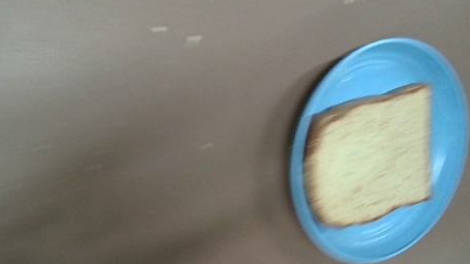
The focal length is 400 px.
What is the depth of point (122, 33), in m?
0.266
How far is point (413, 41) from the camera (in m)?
0.343
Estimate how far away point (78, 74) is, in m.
0.259
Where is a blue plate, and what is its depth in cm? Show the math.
Position in the image: (389, 63)
Edges: (327, 254), (431, 46)
Span in pixels = sqrt((431 - 327)^2 + (254 - 46)^2) = 233 px
Real span: about 20.6 cm
Depth = focal length * real span / span in pixels = 400 * 20.6 / 233 = 35.4 cm
